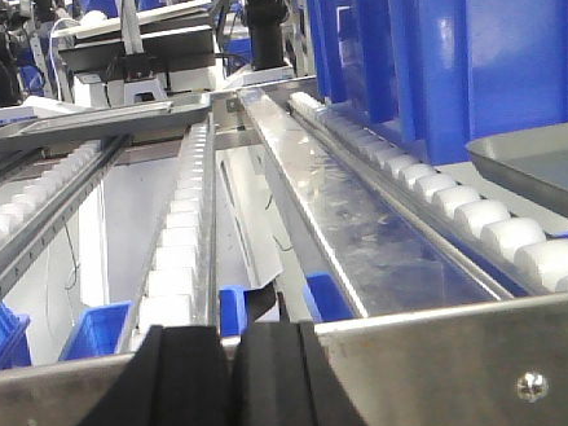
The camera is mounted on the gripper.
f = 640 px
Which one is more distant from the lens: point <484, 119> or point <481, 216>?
point <484, 119>
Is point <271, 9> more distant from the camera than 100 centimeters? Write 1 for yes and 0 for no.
1
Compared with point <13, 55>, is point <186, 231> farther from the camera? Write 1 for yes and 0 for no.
0
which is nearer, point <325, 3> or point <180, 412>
point <180, 412>
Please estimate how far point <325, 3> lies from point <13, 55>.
around 86.1 centimeters
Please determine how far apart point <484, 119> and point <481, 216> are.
around 10.8 centimeters
